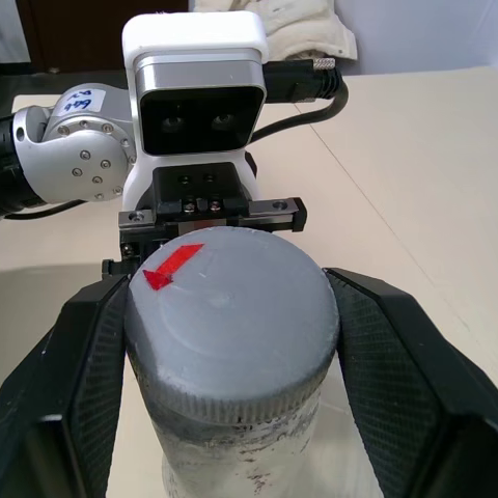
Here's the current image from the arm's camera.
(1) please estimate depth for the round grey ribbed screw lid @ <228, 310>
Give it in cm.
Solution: Roughly 8.8 cm.
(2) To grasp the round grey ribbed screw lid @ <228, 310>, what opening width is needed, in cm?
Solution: Roughly 4.5 cm.
